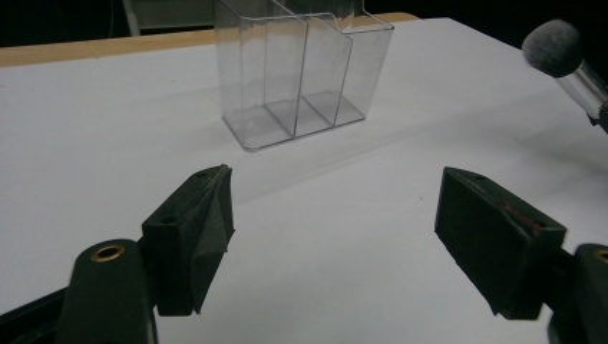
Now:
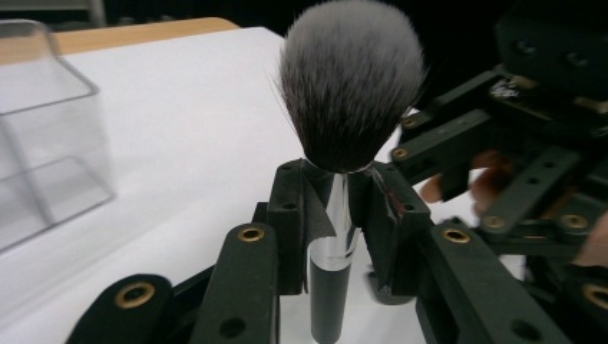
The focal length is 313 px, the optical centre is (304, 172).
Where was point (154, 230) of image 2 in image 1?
[396, 143]
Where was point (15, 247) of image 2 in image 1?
[315, 134]
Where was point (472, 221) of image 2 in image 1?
out of view
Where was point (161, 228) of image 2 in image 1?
[401, 143]
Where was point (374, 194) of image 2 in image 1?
on the gripper
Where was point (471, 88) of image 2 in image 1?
moved
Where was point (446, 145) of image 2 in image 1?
out of view
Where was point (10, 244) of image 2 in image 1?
[314, 131]
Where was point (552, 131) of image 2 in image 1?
out of view
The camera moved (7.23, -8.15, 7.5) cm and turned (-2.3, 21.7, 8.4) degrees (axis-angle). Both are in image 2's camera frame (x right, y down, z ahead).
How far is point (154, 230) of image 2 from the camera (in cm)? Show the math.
Same point in image 1: (396, 143)
Lens distortion: small
Without the rotation = (396, 143) rotated by (2.3, -21.7, -8.4) degrees = (269, 127)
Disparity in x = 269 - 154 = 115 px
Pixels from centre = 269 - 304 = -35 px
Depth = (focal length * move right - pixels from centre * move ahead) / disparity = (313 * 7.23 - (-35) * 7.5) / 115 = (2262.99 - (-262.5)) / 115 = 2525.49 / 115 = 22.0 cm
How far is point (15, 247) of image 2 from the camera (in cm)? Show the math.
Same point in image 1: (315, 134)
Lens distortion: small
Without the rotation = (315, 134) rotated by (2.3, -21.7, -8.4) degrees = (185, 126)
Disparity in x = 185 - 15 = 170 px
Pixels from centre = 185 - 304 = -119 px
Depth = (focal length * move right - pixels from centre * move ahead) / disparity = (313 * 7.23 - (-119) * 7.5) / 170 = (2262.99 - (-892.5)) / 170 = 3155.49 / 170 = 18.6 cm
